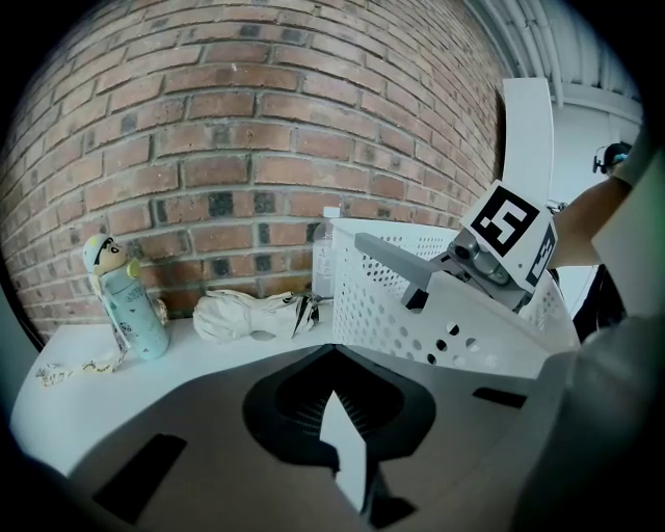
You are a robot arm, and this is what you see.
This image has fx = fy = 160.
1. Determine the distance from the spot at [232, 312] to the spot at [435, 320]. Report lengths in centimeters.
28
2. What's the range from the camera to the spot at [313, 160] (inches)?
10
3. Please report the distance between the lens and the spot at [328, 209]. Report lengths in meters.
0.27
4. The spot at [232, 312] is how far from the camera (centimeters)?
23
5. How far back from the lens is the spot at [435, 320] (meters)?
0.09
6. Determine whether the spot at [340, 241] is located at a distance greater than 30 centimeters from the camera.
no
